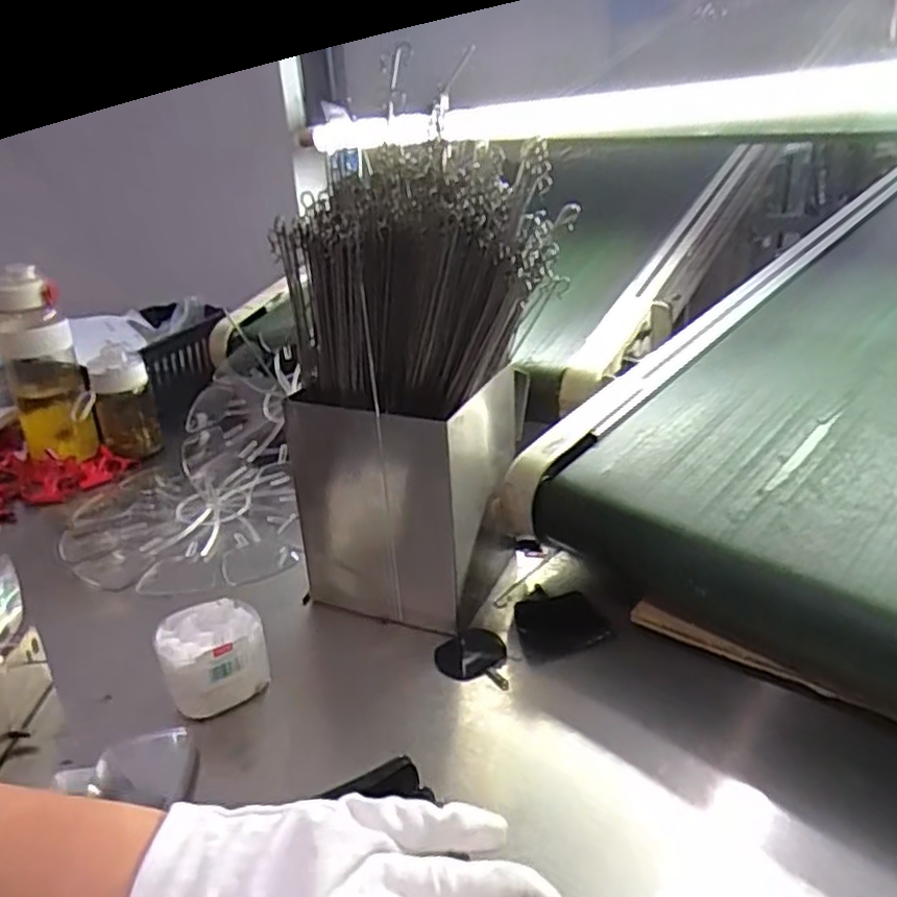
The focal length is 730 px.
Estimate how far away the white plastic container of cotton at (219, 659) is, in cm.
58.3
